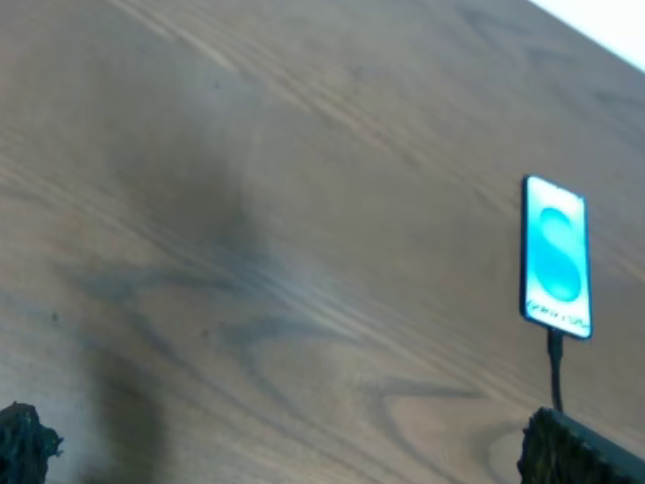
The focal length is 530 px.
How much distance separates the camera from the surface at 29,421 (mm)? 88 millimeters
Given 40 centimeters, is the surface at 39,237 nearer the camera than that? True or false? True
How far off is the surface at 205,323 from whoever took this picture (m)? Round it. 0.35 meters
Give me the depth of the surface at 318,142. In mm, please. 452 millimeters
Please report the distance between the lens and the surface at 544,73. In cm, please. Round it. 63 centimeters
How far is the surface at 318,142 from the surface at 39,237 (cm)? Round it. 23 centimeters
